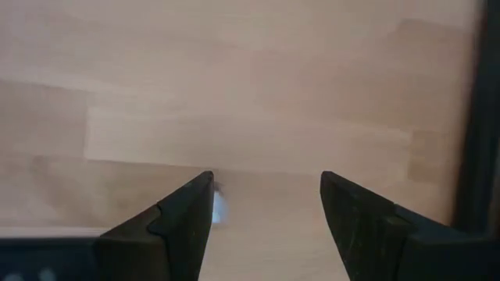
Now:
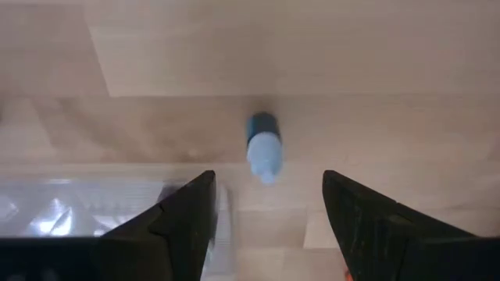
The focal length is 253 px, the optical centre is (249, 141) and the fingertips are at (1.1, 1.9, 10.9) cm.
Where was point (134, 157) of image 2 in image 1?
[82, 218]
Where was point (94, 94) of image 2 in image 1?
[69, 155]
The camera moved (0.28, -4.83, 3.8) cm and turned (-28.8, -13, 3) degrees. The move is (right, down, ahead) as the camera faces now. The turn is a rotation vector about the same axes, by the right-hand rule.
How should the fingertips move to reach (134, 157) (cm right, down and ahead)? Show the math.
In image 1: (82, 218)
Lens distortion: small
With the camera's turn undone = (82, 218) rotated by (28.8, 13, -3) degrees = (159, 92)
Disparity in y = 92 - 157 = -65 px
Pixels from centre = 92 - 141 = -49 px
Depth = (focal length * move down - pixels from centre * move ahead) / disparity = (253 * (-4.83) - (-49) * 3.8) / (-65) = (-1221.99 - (-186.2)) / (-65) = -1035.79 / (-65) = 15.9 cm
Right of the camera = (x - centre x) * depth / focal length = (134 - 249) * 15.9 / 253 = -7.2 cm
Down from the camera = (y - centre y) * depth / focal length = (157 - 141) * 15.9 / 253 = 1.0 cm
From the fingertips = (right, down, depth) - fingertips = (-7.2, 1.0, 15.9) - (1.1, 1.9, 10.9) = (-8.3, -0.9, 5.0) cm
Would the fingertips close on that exact spot? no
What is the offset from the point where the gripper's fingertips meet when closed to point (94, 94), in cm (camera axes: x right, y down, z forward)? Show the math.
In image 1: (69, 155)
Lens distortion: small
With the camera's turn undone = (69, 155) rotated by (28.8, 13, -3) degrees = (131, 34)
Disparity in y = 34 - 94 = -60 px
Pixels from centre = 34 - 141 = -107 px
Depth = (focal length * move down - pixels from centre * move ahead) / disparity = (253 * (-4.83) - (-107) * 3.8) / (-60) = (-1221.99 - (-406.6)) / (-60) = -815.39 / (-60) = 13.6 cm
Right of the camera ~ -8.5 cm
Down from the camera ~ -2.6 cm
From the fingertips = (right, down, depth) - fingertips = (-8.5, -2.6, 13.6) - (1.1, 1.9, 10.9) = (-9.6, -4.5, 2.7) cm
Would the fingertips close on that exact spot? no
